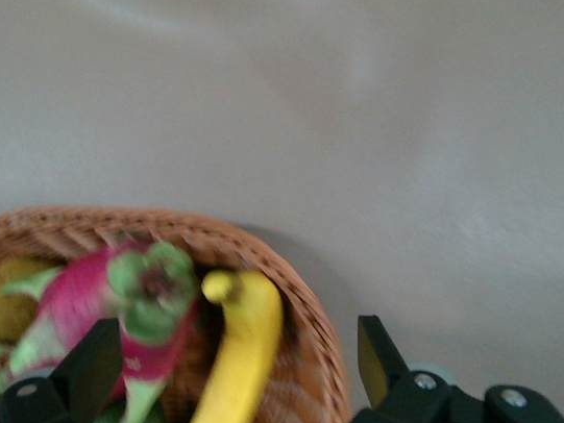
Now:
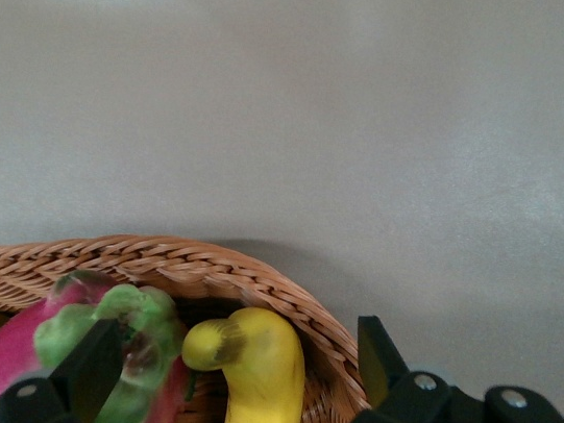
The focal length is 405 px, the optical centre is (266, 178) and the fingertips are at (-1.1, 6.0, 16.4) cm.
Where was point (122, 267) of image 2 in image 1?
[156, 231]
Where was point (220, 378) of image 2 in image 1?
[216, 323]
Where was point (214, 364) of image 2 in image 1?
[223, 299]
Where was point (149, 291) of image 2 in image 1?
[178, 249]
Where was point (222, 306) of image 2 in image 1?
[227, 268]
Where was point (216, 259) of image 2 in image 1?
[226, 233]
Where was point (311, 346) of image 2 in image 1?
[288, 304]
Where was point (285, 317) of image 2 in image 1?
[272, 280]
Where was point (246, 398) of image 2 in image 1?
[237, 332]
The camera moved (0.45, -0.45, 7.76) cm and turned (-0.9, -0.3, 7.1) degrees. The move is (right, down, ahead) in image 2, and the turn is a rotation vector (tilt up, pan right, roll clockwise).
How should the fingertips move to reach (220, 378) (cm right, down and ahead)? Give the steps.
Same point in image 1: (216, 323)
Lens distortion: small
With the camera's turn undone = (216, 323) rotated by (0.9, 0.3, -7.1) degrees = (236, 321)
Shift in y = 321 - 378 = -57 px
Pixels from centre = 321 - 178 = 143 px
Depth = (focal length · move down - pixels from centre · move ahead) / shift = (405 · (-0.45) - 143 · 7.76) / (-57) = (-182.25 - 1109.68) / (-57) = -1291.93 / (-57) = 22.7 cm
Right of the camera = (x - centre x) · depth / focal length = (220 - 266) · 22.7 / 405 = -2.6 cm
Down from the camera = (y - centre y) · depth / focal length = (378 - 178) · 22.7 / 405 = 11.2 cm
From the fingertips = (right, down, depth) - fingertips = (-2.6, 11.2, 22.7) - (-1.1, 6.0, 16.4) = (-1.5, 5.2, 6.3) cm
Between the fingers? no
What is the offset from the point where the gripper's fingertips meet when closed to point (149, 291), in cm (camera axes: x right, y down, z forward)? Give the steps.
Same point in image 1: (178, 249)
Lens distortion: small
With the camera's turn undone = (178, 249) rotated by (0.9, 0.3, -7.1) degrees = (189, 253)
Shift in x = 189 - 149 = 40 px
Pixels from centre = 189 - 266 = -77 px
Depth = (focal length · move right - pixels from centre · move ahead) / shift = (405 · 0.45 - (-77) · 7.76) / 40 = (182.25 - (-597.52)) / 40 = 779.77 / 40 = 19.5 cm
Right of the camera = (x - centre x) · depth / focal length = (149 - 266) · 19.5 / 405 = -5.6 cm
Down from the camera = (y - centre y) · depth / focal length = (291 - 178) · 19.5 / 405 = 5.4 cm
From the fingertips = (right, down, depth) - fingertips = (-5.6, 5.4, 19.5) - (-1.1, 6.0, 16.4) = (-4.5, -0.6, 3.1) cm
Between the fingers? no
